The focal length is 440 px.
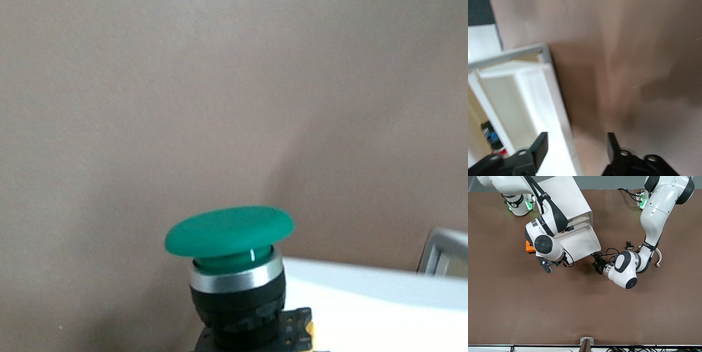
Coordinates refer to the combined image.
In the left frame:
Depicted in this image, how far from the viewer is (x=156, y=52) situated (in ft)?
0.969

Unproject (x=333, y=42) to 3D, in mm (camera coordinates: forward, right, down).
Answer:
(300, 68, -91)

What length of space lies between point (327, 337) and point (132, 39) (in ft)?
0.778

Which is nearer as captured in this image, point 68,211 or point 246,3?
point 246,3

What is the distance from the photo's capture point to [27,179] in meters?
0.307

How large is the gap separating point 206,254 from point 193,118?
181 mm

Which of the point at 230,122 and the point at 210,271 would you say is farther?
the point at 230,122

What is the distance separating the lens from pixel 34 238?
31.4cm

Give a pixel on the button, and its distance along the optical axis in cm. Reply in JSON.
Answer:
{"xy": [236, 287], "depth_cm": 13.5}

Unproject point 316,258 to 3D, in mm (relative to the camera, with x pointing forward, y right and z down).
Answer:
(330, 64, 63)

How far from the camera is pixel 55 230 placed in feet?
1.032

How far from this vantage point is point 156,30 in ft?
0.959

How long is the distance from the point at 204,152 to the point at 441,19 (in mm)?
191

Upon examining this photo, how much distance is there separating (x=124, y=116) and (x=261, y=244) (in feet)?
0.635

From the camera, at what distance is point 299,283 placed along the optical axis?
246 millimetres

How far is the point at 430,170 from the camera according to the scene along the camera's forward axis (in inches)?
12.69

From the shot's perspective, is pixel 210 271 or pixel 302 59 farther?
pixel 302 59

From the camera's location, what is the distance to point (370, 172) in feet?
1.052
